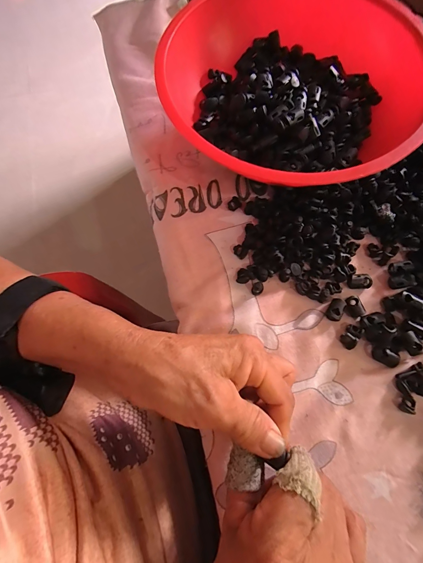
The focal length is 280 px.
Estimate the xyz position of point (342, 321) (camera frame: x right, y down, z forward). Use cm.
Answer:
(12.3, 3.7, 25.2)

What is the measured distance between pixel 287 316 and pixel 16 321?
210 millimetres

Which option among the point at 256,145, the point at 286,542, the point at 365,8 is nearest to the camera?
the point at 286,542

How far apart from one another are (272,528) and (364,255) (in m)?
0.23

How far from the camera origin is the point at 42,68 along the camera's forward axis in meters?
0.82

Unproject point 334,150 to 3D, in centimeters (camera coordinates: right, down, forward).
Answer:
(11.3, -12.1, 24.0)

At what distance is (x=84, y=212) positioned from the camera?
2.528 feet

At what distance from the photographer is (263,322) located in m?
0.25

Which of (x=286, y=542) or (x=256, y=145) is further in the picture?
(x=256, y=145)

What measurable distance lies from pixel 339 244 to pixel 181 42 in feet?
0.81

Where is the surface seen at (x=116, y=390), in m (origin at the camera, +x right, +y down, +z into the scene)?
(-0.089, 0.103, 0.273)

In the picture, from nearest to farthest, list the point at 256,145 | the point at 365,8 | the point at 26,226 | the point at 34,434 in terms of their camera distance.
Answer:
the point at 34,434, the point at 256,145, the point at 365,8, the point at 26,226

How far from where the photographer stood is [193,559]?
0.756 feet

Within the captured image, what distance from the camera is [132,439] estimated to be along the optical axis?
24.1 cm

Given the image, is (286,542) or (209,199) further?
(209,199)

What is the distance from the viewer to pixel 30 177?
814 mm

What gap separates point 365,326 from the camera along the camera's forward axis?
0.808 feet

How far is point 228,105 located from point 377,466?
33.3 centimetres

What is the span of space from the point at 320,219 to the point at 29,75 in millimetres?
983

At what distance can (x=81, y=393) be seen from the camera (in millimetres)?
254

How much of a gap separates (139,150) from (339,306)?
0.27 meters

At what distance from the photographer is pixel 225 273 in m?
0.27

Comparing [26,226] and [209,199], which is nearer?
[209,199]
